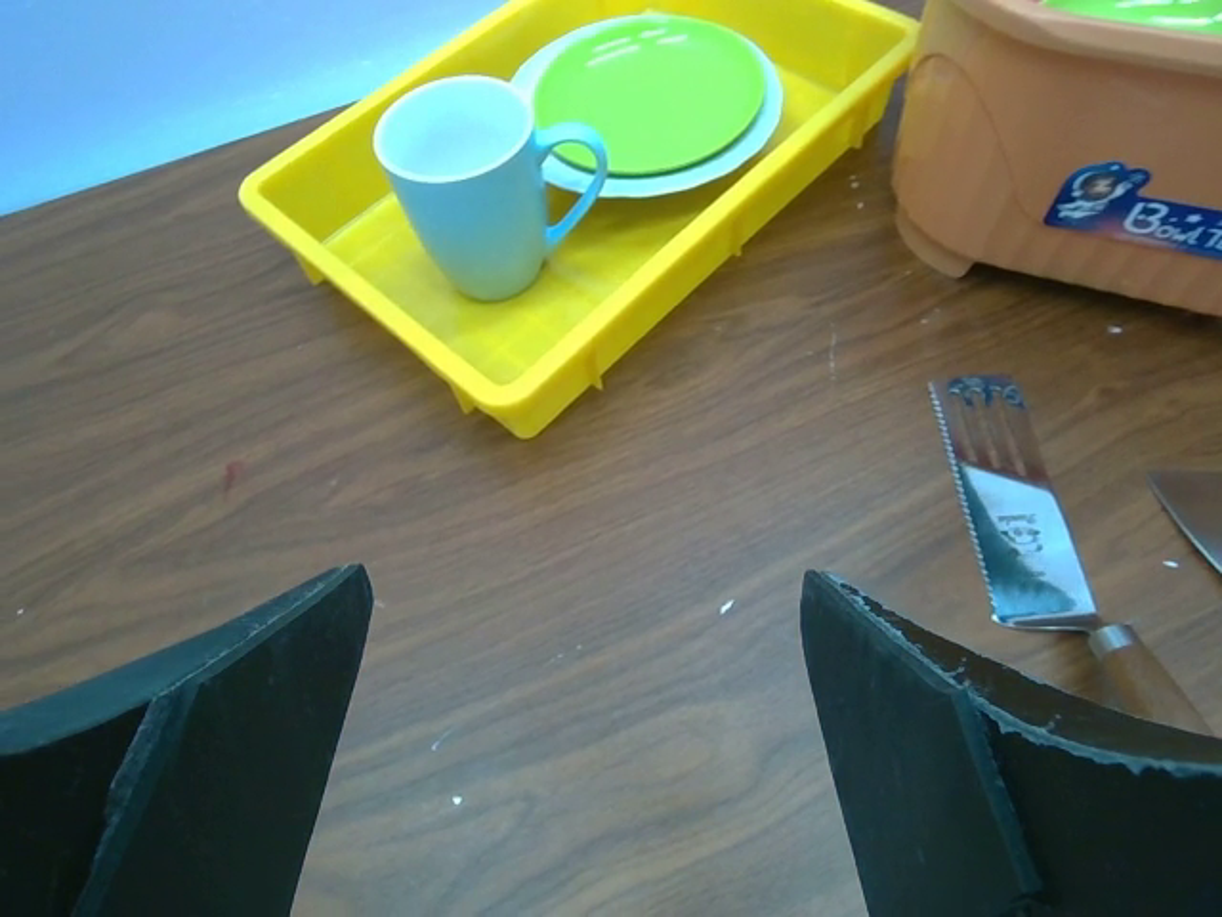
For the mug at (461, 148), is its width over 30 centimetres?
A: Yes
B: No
B: No
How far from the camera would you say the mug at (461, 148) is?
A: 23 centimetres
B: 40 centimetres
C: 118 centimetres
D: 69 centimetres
B: 40 centimetres
